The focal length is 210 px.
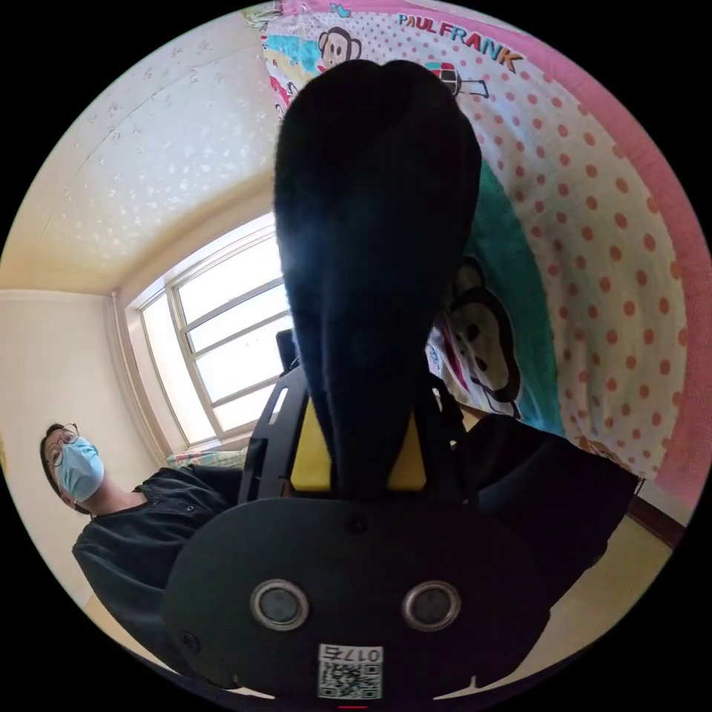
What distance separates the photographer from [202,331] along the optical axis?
6.061 feet

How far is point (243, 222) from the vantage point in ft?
4.968

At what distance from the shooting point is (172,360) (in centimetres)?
184.0

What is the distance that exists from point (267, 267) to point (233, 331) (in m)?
0.740

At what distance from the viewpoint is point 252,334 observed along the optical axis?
1.921 meters

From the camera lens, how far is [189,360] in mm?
1830

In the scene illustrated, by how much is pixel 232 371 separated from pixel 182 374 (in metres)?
0.708

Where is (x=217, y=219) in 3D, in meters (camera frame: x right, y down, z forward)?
(-1.374, -1.421, 1.459)

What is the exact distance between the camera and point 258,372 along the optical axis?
1.980 metres

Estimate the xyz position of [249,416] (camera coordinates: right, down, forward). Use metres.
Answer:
(-1.164, 0.553, 2.017)

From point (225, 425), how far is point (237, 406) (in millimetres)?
305

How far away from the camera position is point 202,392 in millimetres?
1898

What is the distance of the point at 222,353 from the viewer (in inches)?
75.01

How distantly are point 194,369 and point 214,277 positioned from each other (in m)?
1.021

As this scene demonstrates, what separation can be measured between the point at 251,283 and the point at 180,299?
3.031 feet

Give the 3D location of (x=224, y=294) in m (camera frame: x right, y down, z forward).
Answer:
(-1.399, -0.730, 1.844)

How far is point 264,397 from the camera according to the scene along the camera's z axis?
6.550 feet
